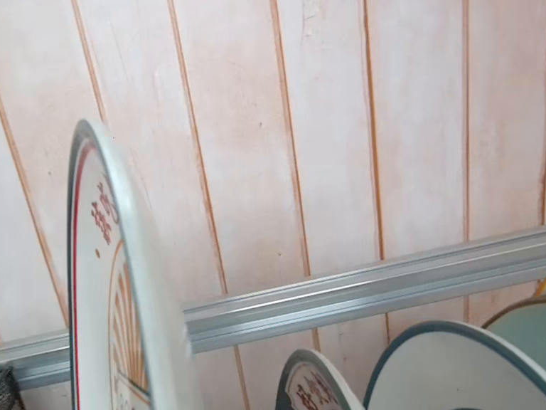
> Could you estimate how far the surface at (x=290, y=230) is from the camera, in inches? Round it. Just the number.
16
> Could you estimate how far the surface at (x=311, y=275) is from the camera, in inches? Round it. Just the number.
17
> Could you estimate how far the surface at (x=45, y=102) is from the camera, in inches? Round it. Just the number.
14
> Could you estimate how far the surface at (x=134, y=297) is from the camera, in inches? Round it. Just the number.
3
> Could you estimate how far the surface at (x=65, y=127) is from the camera, in inches? Round it. Just the number.
14
> Could you estimate how far the surface at (x=184, y=272) is from the camera, in inches? Round it. Just the number.
16
